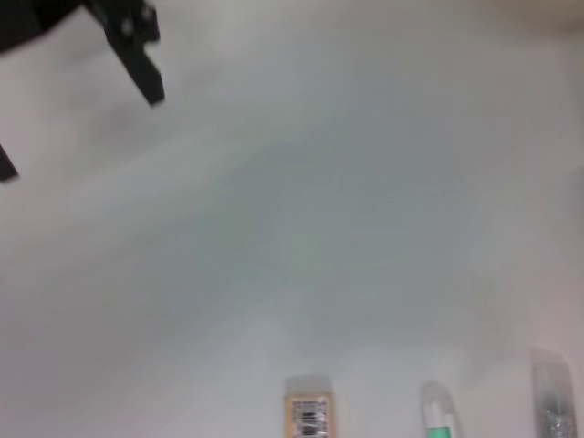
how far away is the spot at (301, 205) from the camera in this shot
About 12.0in.
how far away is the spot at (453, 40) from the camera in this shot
About 13.0in.
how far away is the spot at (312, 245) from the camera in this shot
About 11.7in.
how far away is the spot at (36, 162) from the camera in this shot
About 13.6in.
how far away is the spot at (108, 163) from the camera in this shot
About 13.3in.
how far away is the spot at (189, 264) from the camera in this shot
About 11.9in.
